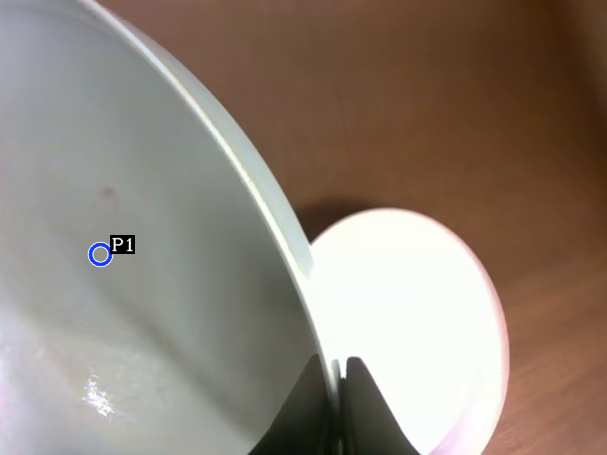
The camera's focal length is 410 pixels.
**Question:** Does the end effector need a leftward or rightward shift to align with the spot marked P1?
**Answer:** left

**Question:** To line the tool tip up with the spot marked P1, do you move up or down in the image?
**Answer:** Up from the camera's view.

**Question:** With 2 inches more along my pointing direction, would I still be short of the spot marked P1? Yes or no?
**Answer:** No.

